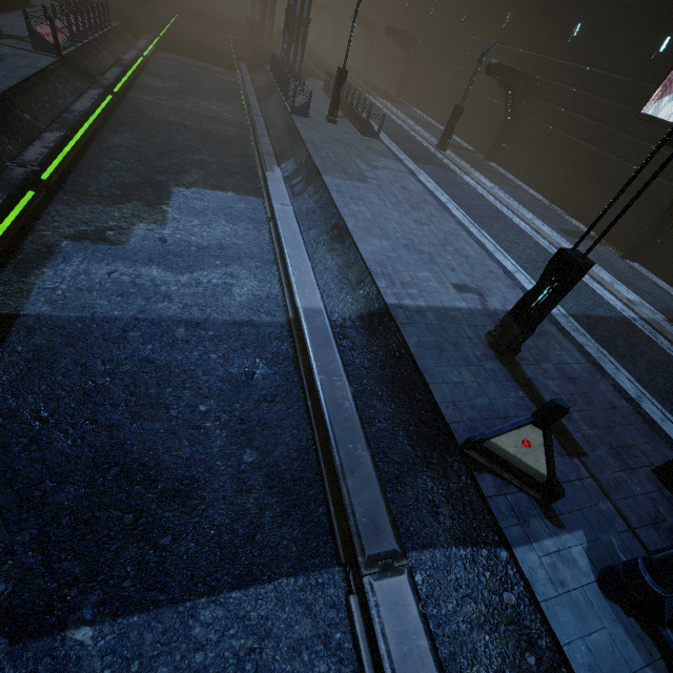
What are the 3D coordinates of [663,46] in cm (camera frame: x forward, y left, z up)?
(1488, -1444, 1281)

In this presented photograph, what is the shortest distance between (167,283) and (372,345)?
5055mm

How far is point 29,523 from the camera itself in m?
4.26

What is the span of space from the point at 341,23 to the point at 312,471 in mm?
69258

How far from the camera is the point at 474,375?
271 inches

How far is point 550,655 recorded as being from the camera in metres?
3.96

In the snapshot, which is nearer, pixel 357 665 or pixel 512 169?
pixel 357 665

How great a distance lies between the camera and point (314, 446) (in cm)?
596

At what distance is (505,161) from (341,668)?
1072 inches

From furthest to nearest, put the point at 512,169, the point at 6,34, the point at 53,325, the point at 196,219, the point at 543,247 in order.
the point at 512,169 > the point at 6,34 > the point at 543,247 > the point at 196,219 > the point at 53,325

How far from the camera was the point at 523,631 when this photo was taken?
13.8 ft

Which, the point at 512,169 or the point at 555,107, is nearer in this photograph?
the point at 555,107

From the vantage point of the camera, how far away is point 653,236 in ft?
48.4

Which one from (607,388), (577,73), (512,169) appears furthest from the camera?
(512,169)

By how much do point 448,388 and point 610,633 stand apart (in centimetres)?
371

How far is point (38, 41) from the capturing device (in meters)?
14.0

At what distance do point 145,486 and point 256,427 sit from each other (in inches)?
71.7

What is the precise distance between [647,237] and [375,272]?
1426 cm

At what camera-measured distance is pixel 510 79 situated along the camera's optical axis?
19.9 m

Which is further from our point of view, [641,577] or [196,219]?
[196,219]

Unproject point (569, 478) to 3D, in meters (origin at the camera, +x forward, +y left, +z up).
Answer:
(5.65, -3.91, -2.39)

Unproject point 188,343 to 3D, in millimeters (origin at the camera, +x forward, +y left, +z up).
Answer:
(6902, 3031, -140)

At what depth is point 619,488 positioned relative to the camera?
5.80 metres
